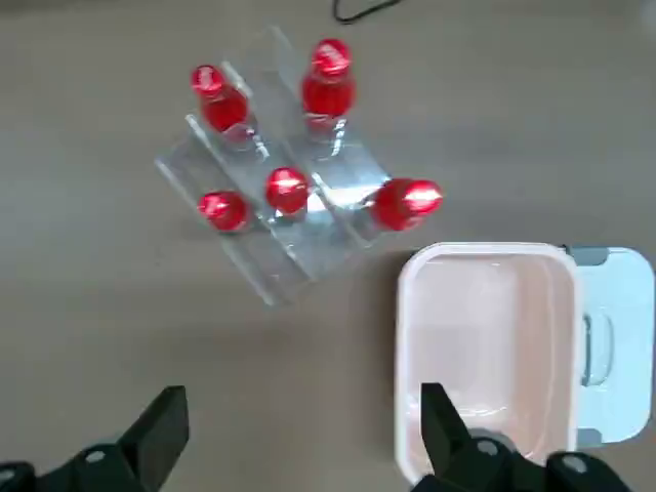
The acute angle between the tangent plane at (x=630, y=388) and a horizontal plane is 2 deg.
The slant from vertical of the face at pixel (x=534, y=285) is 1 deg.
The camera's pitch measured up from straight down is 3 deg.
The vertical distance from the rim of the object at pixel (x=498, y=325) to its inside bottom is 13.8 cm.
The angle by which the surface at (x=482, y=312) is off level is 1 deg.
